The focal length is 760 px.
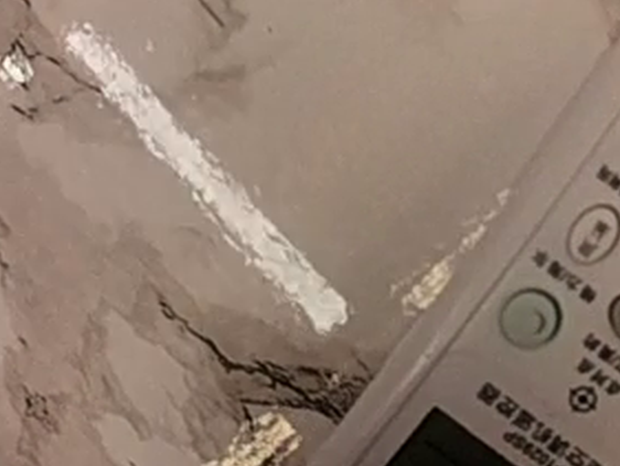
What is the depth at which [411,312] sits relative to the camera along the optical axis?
4.95 inches

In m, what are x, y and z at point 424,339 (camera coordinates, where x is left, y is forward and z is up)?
(-0.016, 0.106, -0.015)

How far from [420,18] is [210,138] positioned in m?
0.04

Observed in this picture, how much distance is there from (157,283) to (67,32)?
53 mm

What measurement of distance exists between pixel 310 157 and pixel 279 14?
0.03 meters

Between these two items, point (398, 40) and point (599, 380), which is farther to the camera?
point (398, 40)

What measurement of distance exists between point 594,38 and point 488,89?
1.9cm

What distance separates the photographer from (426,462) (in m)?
0.11

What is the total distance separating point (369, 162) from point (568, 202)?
1.54 inches

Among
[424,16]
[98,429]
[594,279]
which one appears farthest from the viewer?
[98,429]

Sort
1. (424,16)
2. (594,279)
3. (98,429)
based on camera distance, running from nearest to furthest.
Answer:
(594,279)
(424,16)
(98,429)

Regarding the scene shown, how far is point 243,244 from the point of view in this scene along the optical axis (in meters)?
0.13

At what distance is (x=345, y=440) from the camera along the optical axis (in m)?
0.11

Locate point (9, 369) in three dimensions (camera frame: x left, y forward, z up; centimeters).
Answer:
(6.6, 15.6, -3.0)

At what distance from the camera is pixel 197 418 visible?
14.1 centimetres

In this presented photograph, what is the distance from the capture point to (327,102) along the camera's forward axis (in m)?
0.13

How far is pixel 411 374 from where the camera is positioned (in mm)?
105

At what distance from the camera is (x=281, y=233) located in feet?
0.43

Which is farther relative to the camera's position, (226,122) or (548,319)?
(226,122)

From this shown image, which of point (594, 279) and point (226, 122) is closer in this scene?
point (594, 279)

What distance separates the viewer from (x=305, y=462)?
0.14 metres

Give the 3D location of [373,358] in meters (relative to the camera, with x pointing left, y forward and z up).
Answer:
(-0.011, 0.129, -0.022)
